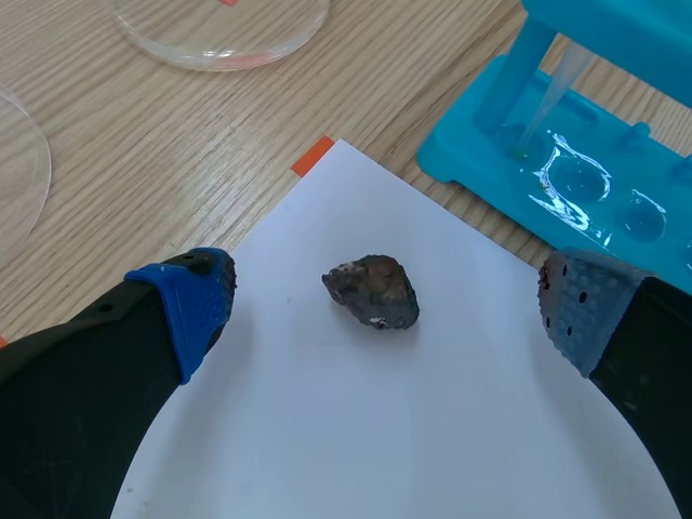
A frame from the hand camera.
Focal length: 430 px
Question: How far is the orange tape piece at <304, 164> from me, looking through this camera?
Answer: approx. 0.148 metres

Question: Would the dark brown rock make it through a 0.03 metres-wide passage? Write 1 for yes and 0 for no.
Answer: 1

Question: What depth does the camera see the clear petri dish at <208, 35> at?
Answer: approx. 0.166 metres

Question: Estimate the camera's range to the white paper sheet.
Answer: approx. 0.118 metres

